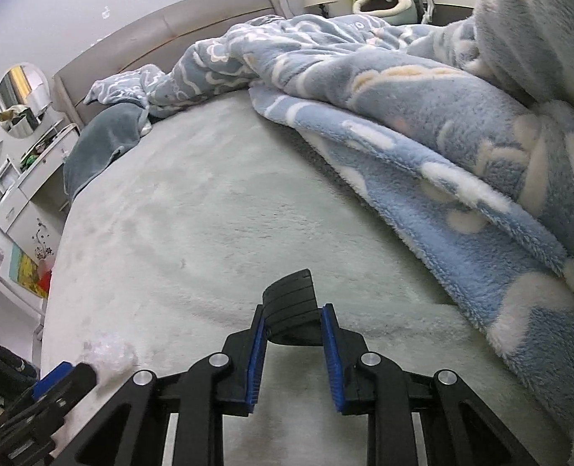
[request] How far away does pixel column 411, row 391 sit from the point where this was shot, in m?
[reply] 0.060 m
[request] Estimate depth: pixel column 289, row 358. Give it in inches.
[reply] 5.3 in
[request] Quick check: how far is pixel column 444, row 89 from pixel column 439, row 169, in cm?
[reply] 6.3 cm
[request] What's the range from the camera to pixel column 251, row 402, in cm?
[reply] 6.0 cm
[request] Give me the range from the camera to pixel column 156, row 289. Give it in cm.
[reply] 21.0 cm
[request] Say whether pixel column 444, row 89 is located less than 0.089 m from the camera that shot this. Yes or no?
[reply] no
